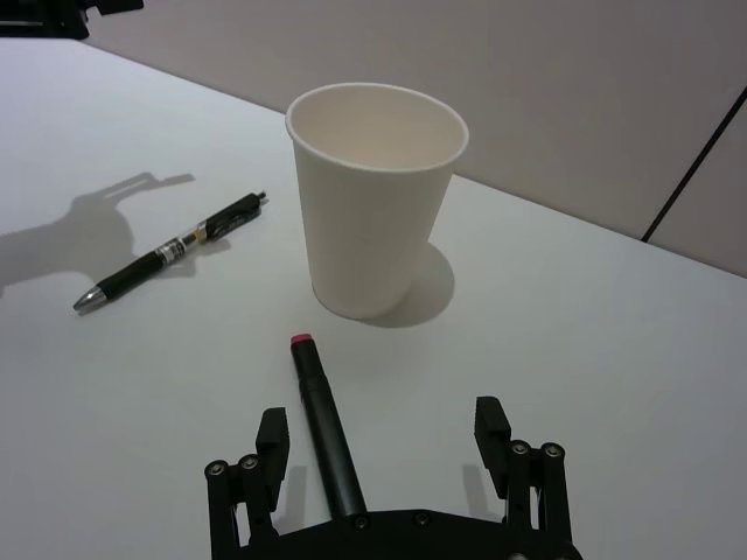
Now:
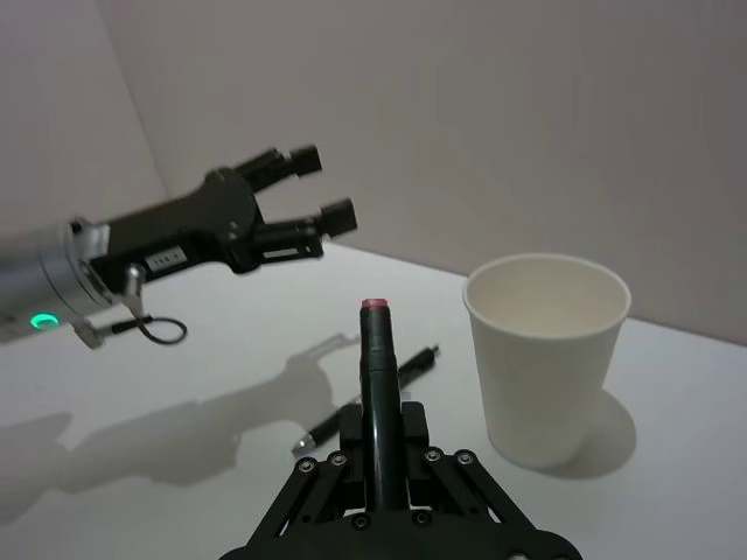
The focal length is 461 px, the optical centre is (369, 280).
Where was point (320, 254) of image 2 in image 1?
[84, 38]
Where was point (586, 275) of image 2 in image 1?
[428, 113]
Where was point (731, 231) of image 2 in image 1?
[563, 90]
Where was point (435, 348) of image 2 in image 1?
[262, 194]
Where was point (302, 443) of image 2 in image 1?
[90, 296]
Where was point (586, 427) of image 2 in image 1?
[410, 275]
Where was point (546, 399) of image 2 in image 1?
[374, 244]
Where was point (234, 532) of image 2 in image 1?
out of view
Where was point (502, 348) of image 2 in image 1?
[330, 183]
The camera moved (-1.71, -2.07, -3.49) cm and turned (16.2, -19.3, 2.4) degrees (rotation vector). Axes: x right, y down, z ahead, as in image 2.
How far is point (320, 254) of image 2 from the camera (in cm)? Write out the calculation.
Match in image 1: (84, 38)
Lens distortion: small
With the camera's turn undone = (84, 38) rotated by (-16.2, 19.3, -2.4) degrees = (278, 212)
Parallax in x = 278 - 320 = -42 px
Pixels from centre = 278 - 369 = -91 px
Depth = (focal length * move right - pixels from centre * move ahead) / parallax = (461 * (-1.71) - (-91) * (-3.49)) / (-42) = (-788.31 - 317.59) / (-42) = -1105.9 / (-42) = 26.3 cm
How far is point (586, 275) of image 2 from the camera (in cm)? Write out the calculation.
Match in image 1: (428, 113)
Lens distortion: small
With the camera's turn undone = (428, 113) rotated by (-16.2, 19.3, -2.4) degrees = (586, 236)
Parallax in y = 236 - 275 = -39 px
Pixels from centre = 236 - 280 = -44 px
Depth = (focal length * move down - pixels from centre * move ahead) / parallax = (461 * (-2.07) - (-44) * (-3.49)) / (-39) = (-954.27 - 153.56) / (-39) = -1107.83 / (-39) = 28.4 cm
